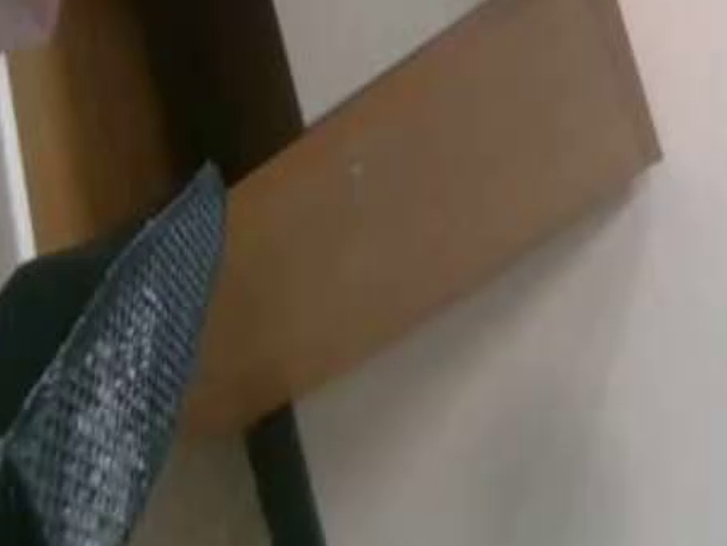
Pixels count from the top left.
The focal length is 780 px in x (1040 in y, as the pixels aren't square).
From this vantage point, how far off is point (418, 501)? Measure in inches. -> ~28.4 inches.
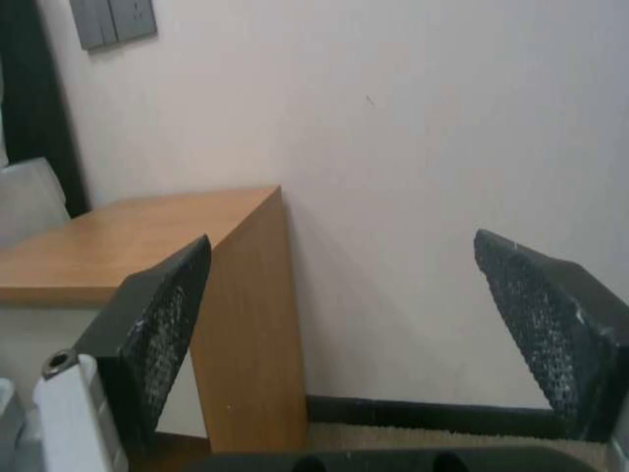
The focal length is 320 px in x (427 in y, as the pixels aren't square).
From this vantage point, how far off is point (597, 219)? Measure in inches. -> ~21.4 inches.
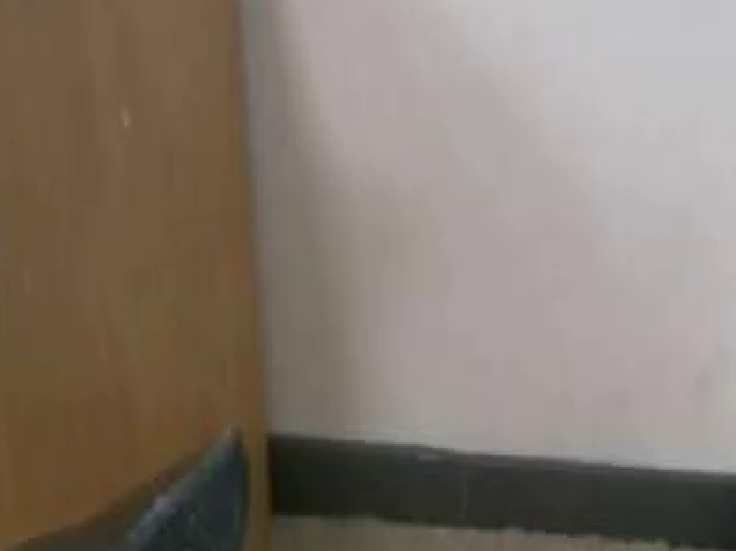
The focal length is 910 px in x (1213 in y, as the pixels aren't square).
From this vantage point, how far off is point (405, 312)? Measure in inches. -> ~27.5 inches.
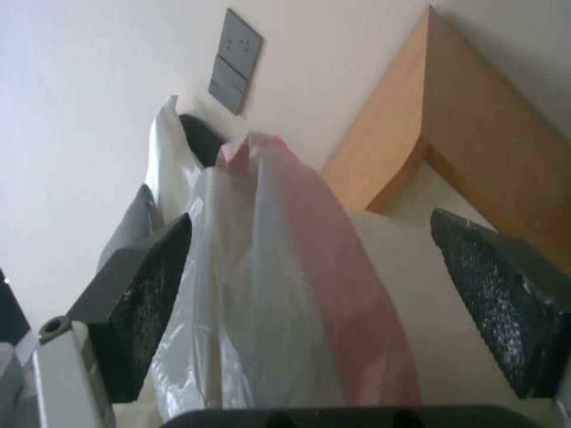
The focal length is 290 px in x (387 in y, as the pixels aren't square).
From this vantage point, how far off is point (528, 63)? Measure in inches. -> ~19.0 inches.
